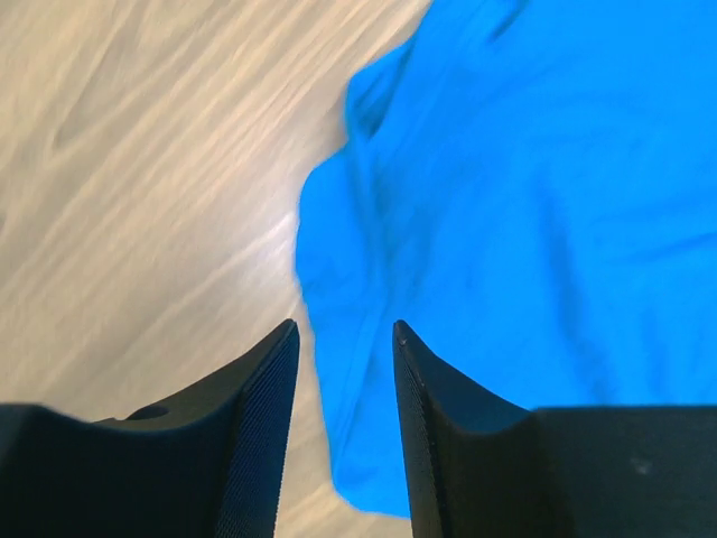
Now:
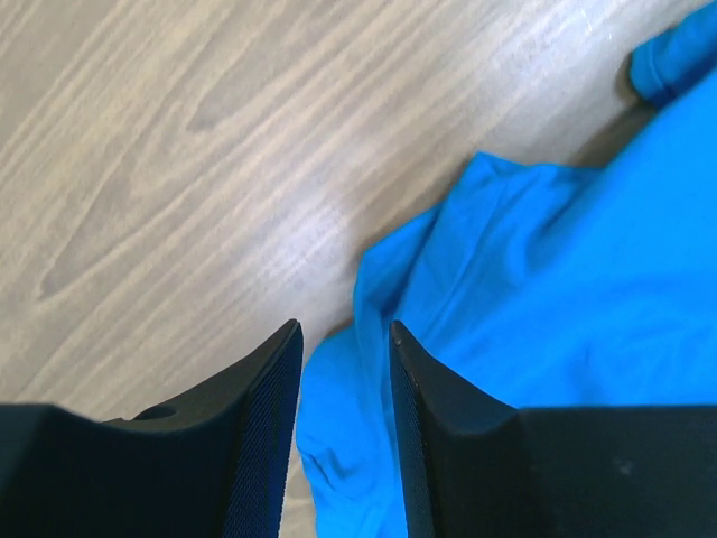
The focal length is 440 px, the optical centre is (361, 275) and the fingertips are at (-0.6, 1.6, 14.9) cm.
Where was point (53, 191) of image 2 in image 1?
[67, 41]
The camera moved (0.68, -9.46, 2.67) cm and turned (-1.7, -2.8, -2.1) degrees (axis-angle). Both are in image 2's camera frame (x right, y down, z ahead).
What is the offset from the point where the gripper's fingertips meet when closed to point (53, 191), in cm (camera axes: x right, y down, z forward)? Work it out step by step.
In image 1: (67, 41)
Lens distortion: small
With the camera's turn undone = (67, 41) rotated by (1.7, 2.8, 2.1) degrees = (101, 21)
Disparity in y = 21 - 191 = -170 px
Pixels from centre = 21 - 275 = -254 px
Depth = (focal length * move down - pixels from centre * move ahead) / disparity = (440 * (-9.46) - (-254) * 2.67) / (-170) = (-4162.4 - (-678.18)) / (-170) = -3484.22 / (-170) = 20.5 cm
Right of the camera: about -14.6 cm
Down from the camera: about -4.0 cm
From the fingertips = (right, down, depth) - fingertips = (-14.6, -4.0, 20.5) - (-0.6, 1.6, 14.9) = (-14.0, -5.6, 5.6) cm
Between the fingers? no
